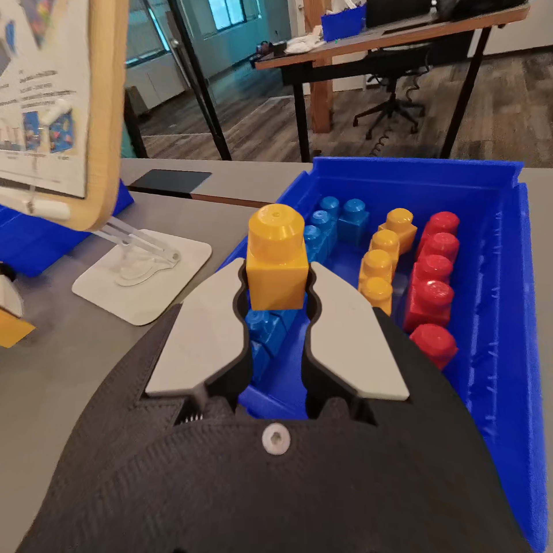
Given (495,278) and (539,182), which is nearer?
(495,278)

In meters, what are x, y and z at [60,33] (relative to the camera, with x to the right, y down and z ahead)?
(-0.176, -0.198, 0.189)

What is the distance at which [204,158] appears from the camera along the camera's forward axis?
276.0 centimetres

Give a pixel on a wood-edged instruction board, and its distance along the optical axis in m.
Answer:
(104, 119), 0.176 m

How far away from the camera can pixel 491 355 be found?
5.83 inches

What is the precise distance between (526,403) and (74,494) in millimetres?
174

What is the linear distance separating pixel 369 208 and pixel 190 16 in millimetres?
6360

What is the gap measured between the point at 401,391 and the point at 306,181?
0.285 m

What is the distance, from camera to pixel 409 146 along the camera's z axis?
1997 millimetres

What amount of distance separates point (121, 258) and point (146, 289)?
4.67 inches

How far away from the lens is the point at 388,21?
1247mm

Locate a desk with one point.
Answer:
(376, 41)

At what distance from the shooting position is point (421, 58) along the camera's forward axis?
1.088 m

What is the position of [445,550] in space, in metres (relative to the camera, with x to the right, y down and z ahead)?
(0.027, 0.044, 0.037)

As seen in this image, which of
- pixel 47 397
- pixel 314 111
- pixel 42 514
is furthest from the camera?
pixel 314 111

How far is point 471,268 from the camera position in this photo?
0.748 ft

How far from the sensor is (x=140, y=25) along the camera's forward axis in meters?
4.349

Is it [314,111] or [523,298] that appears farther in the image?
[314,111]

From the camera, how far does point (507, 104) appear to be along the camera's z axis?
6.924ft

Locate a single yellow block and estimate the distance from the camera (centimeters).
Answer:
[277,269], 11.5 centimeters

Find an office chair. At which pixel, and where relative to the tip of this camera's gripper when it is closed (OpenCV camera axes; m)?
(392, 98), offset (1.077, -1.650, 2.017)
